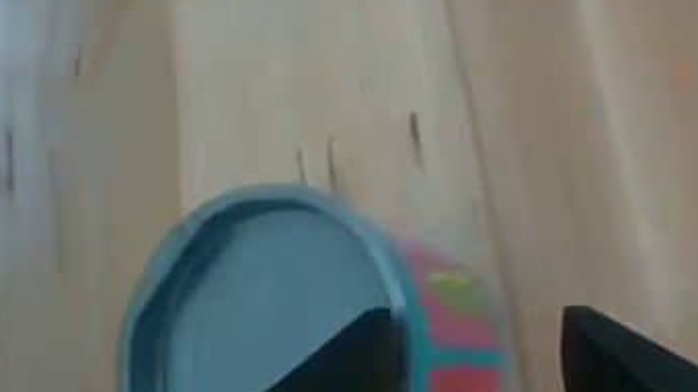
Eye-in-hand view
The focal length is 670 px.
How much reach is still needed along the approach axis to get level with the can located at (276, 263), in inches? 0.7
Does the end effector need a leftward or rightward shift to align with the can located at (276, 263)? left
